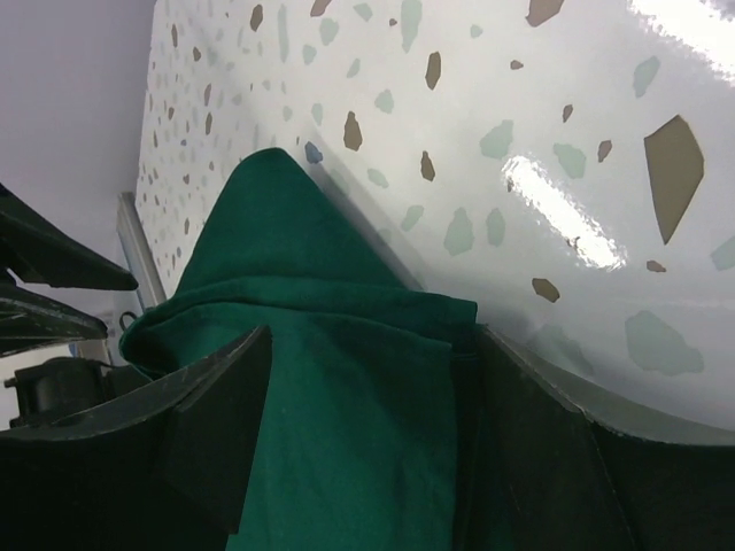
Pick the farther one: the spot at 449,69 or the spot at 210,80. spot at 210,80
Depth estimate for the drape @ 345,413, please. I need it in cm. Number only. 16.4
How far away from the viewer does the spot at 120,468 sit in cm? Number only. 6.2
Looking at this photo, what's the depth of the spot at 626,451 in cm? Number only. 6.0
As seen in the photo, which lies farther from the camera: the spot at 222,53 or the spot at 619,132? spot at 222,53
Depth of the spot at 665,319 from the viewer in cm? Number only. 12.6
distance the spot at 449,69 and the drape @ 345,413
I need it in cm. Number only. 13.6
Estimate the real-world distance between the spot at 619,132 and the spot at 626,451. I need it in cm. Number only. 10.3
